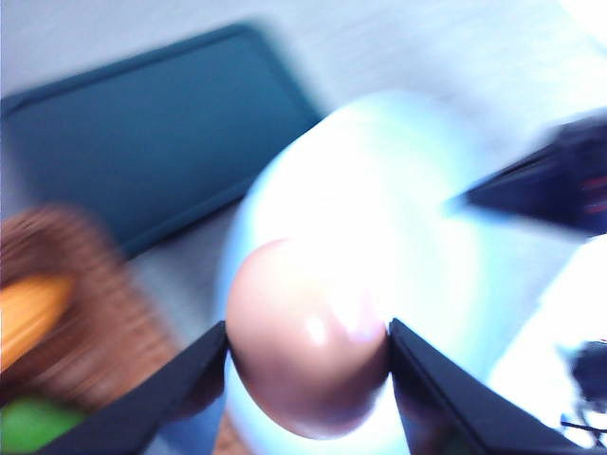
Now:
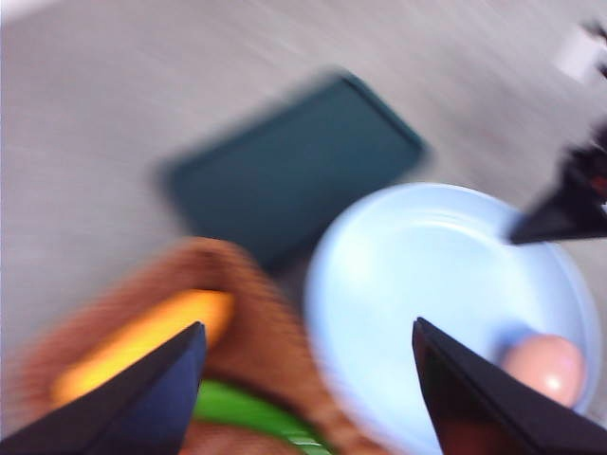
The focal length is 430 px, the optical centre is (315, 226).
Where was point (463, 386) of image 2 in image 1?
on the gripper
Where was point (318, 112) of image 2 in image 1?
[200, 59]
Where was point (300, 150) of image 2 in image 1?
[174, 103]
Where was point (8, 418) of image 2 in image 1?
out of view
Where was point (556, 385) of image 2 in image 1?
hidden
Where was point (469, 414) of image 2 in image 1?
on the gripper
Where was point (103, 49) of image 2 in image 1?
out of view
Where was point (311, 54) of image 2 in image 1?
out of view
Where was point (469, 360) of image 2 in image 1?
on the gripper
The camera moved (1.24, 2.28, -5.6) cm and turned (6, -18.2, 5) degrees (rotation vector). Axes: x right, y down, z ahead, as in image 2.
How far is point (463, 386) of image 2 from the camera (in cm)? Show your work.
In image 1: it moves with the camera, so can't triangulate
Depth by eye ~ 9.3 cm
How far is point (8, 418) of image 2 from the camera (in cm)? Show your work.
In image 1: out of view, so can't triangulate
Depth by eye ~ 36.0 cm
